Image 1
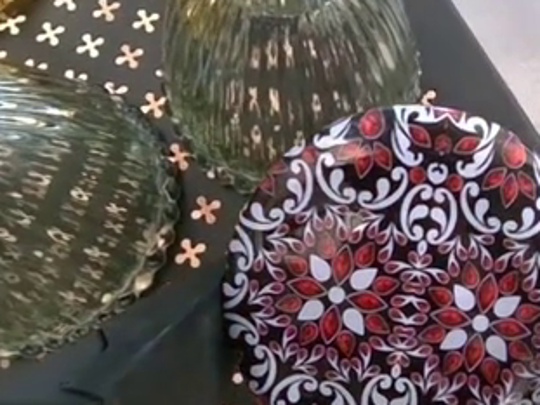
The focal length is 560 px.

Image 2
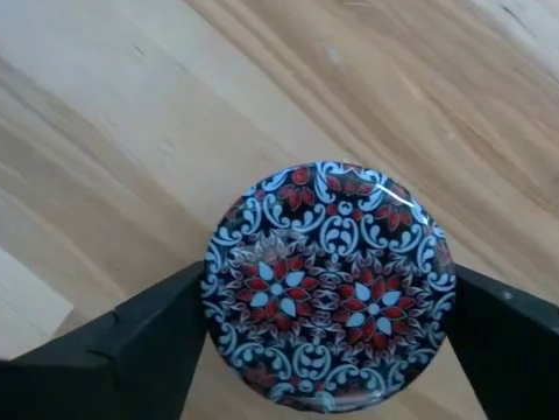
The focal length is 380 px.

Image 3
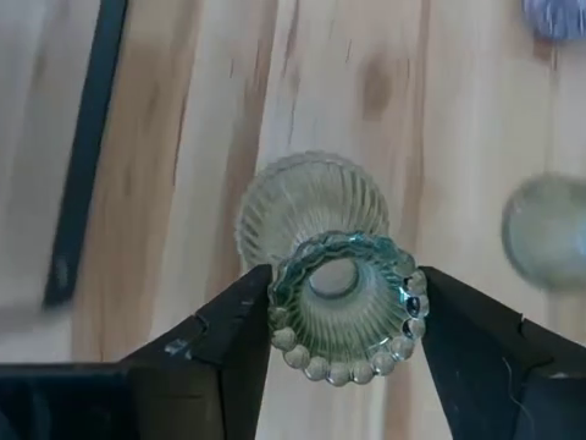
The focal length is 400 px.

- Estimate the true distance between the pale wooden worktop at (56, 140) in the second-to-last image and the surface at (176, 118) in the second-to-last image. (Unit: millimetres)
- 43 mm
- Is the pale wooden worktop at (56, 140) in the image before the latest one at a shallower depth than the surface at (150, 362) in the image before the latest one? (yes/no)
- no
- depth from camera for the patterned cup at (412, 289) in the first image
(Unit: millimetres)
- 89 mm
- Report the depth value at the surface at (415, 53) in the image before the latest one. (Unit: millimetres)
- 126 mm
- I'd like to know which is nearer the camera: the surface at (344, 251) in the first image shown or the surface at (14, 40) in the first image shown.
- the surface at (344, 251) in the first image shown
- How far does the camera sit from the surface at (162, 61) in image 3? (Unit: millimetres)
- 222 mm
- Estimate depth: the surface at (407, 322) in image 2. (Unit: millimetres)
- 88 mm
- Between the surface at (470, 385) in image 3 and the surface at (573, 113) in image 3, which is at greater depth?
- the surface at (573, 113) in image 3
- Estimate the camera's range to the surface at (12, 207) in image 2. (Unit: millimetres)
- 137 mm
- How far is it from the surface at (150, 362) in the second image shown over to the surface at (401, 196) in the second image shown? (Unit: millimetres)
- 63 mm
